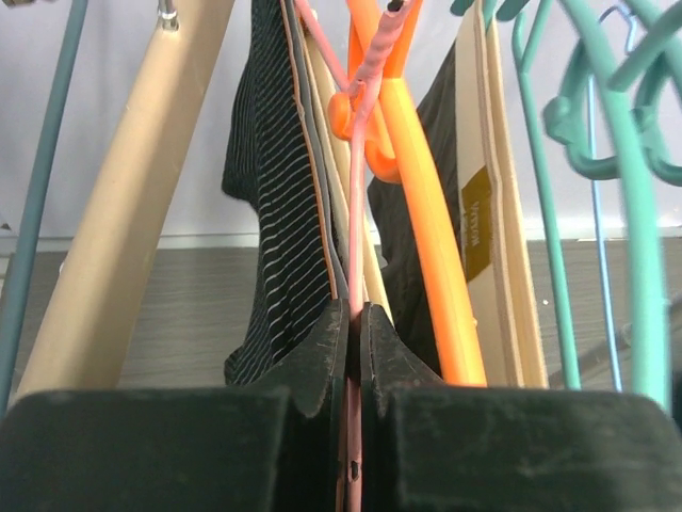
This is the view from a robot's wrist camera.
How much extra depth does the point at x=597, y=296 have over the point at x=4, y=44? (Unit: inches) Around 11.3 inches.
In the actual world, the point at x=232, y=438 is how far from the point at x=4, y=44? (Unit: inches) Around 20.1 inches.
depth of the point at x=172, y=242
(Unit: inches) Around 24.2 inches.
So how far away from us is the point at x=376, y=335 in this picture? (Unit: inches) Around 4.3 inches.
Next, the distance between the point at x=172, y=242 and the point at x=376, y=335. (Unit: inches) Around 21.9 inches.
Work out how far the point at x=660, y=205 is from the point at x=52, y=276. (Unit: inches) Around 35.9 inches.
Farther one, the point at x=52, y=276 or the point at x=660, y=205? The point at x=660, y=205.
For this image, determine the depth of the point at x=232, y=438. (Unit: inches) Around 1.3 inches.
